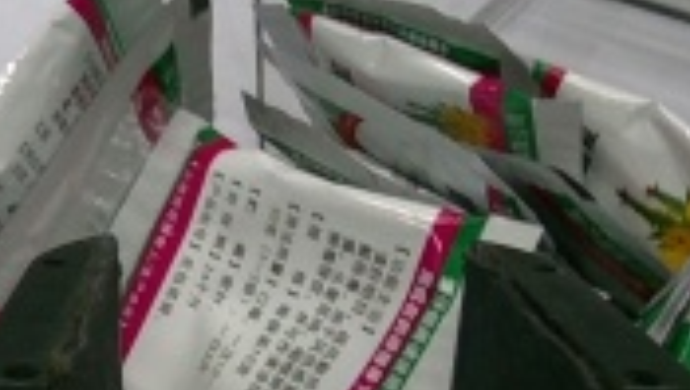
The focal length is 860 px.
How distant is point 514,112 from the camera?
189 millimetres

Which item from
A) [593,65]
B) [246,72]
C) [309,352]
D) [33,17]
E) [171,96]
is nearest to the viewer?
[309,352]

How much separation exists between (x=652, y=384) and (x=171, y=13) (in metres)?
0.11

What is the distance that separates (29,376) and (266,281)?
0.262 ft

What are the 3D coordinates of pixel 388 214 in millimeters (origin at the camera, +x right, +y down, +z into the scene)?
(7, 4, 147)

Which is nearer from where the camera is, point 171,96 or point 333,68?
point 171,96

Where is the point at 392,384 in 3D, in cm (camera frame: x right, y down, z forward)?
(0.7, 3.0, 13.6)

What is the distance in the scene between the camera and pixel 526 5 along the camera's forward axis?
0.19m

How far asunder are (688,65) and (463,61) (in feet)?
0.14

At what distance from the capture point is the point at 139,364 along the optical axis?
14.9 centimetres

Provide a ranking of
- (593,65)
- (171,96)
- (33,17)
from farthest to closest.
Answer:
(33,17) → (593,65) → (171,96)

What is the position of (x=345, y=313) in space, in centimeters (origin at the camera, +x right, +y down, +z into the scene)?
(0.0, 2.0, 14.3)

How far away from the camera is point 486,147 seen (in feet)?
0.64

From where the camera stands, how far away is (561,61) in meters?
0.20

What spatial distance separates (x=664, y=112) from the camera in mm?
190

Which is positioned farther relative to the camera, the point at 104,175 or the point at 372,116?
the point at 372,116

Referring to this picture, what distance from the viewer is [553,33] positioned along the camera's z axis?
0.19m

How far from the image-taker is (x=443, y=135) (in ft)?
0.61

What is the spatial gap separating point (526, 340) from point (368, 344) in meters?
0.06

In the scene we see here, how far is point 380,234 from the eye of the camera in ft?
0.48

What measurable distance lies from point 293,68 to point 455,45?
4.2 cm

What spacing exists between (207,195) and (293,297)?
26 millimetres
